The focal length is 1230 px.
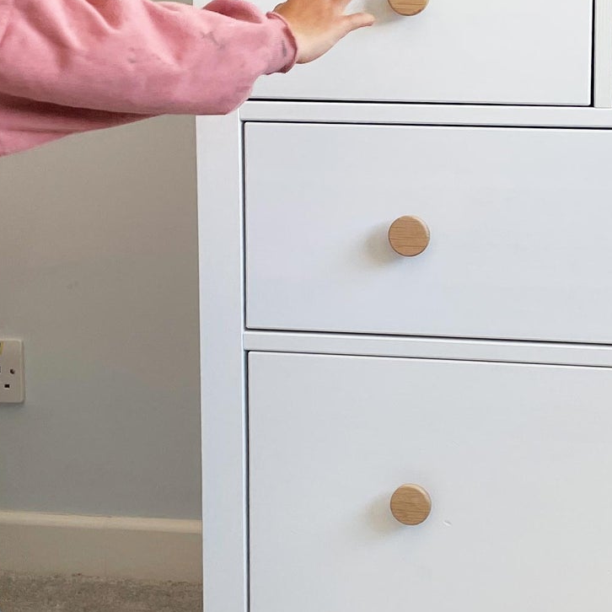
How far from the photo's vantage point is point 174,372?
1.68 metres

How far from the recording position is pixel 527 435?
1.16 m

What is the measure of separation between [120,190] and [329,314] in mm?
564

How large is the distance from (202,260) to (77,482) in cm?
67

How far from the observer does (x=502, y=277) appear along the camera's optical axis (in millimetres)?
1132

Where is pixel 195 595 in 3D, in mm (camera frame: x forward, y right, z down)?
(1668, -144, 379)

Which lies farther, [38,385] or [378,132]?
[38,385]

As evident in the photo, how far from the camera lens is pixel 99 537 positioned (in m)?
1.73

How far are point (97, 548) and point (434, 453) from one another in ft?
2.36

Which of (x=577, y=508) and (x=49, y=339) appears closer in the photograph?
(x=577, y=508)

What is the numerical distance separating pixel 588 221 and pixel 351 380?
269mm

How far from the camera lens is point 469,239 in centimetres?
113

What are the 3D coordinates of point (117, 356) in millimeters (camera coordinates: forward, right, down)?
(1691, -256, 67)

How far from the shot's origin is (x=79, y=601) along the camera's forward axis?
5.43 feet

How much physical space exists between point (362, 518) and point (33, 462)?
693 mm

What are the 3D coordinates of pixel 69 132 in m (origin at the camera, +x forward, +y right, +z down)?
(0.89, -0.17, -0.13)

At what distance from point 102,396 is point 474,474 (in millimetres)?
690

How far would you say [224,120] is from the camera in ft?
3.75

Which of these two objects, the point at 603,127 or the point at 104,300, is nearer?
the point at 603,127

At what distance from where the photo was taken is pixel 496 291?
1136 mm

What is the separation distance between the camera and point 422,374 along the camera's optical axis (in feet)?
3.82
